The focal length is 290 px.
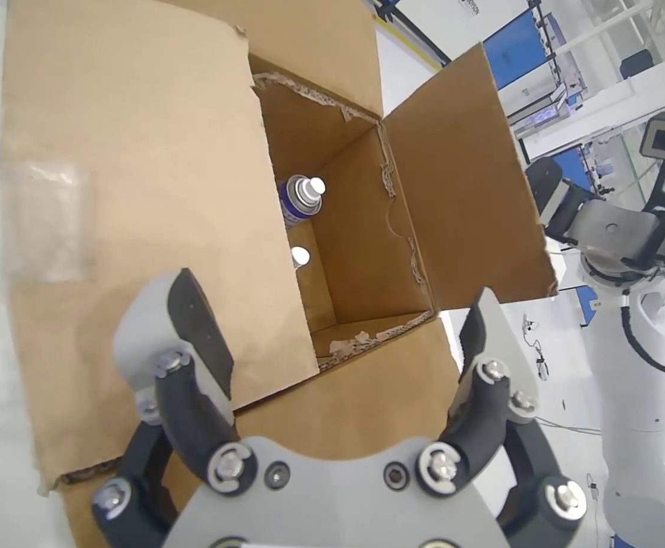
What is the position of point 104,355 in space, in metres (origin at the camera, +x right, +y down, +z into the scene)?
(-0.091, 0.033, 0.111)

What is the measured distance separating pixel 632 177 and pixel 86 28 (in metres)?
7.485

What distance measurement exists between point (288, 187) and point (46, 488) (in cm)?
25.6

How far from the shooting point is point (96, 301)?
112 mm

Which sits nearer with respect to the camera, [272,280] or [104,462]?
[104,462]

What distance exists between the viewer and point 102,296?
114mm

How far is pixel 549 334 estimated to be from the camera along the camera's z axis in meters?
3.482

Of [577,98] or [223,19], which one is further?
[577,98]

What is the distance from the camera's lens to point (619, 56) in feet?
12.380

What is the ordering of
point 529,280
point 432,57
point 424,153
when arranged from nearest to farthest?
point 529,280 → point 424,153 → point 432,57

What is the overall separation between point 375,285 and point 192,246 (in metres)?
0.250

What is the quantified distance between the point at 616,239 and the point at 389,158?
0.222m

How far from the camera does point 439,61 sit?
3.108 meters

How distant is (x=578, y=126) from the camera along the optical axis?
14.174 feet

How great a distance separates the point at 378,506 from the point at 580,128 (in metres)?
6.355

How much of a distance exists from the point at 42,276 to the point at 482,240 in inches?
11.75

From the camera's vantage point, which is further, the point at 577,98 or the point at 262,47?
the point at 577,98

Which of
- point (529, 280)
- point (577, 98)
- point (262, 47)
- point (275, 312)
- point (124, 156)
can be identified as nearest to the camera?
point (124, 156)

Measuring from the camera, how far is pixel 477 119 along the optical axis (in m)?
0.249

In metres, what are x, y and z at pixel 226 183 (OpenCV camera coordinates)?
(-0.059, -0.051, 0.159)

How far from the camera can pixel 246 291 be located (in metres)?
0.155

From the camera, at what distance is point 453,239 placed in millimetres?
283

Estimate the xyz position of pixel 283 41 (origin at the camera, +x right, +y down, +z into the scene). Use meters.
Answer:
(-0.040, -0.187, 0.221)
